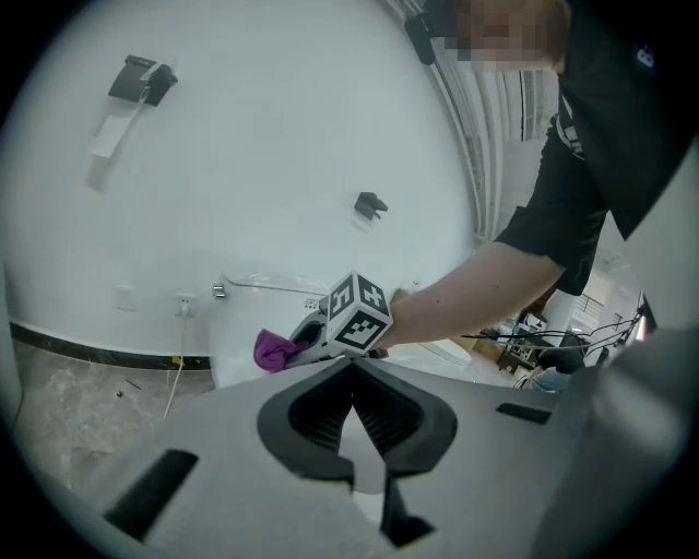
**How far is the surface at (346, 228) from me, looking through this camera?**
90.6 centimeters

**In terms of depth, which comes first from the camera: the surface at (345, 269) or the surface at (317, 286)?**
the surface at (317, 286)

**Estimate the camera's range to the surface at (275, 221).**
63.7 centimeters

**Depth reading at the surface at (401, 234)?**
129.1 centimeters

